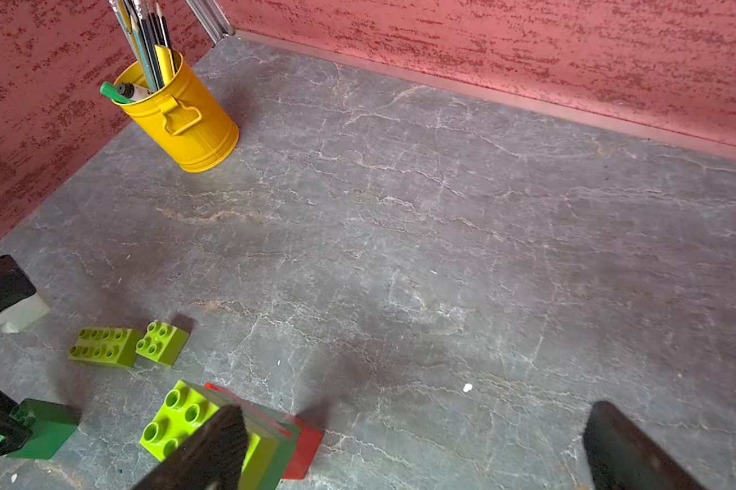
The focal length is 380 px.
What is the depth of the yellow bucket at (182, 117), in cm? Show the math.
Physical size ≈ 8.5 cm
Edges: (156, 142), (211, 95)
Apparent size = √((211 − 156)² + (142 − 95)²) = 72 px
Distance from the camera = focal length × physical size ÷ apparent size = 380 × 8.5 ÷ 72 = 44.9 cm
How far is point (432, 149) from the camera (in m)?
0.438
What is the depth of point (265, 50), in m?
0.644
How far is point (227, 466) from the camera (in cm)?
8.6
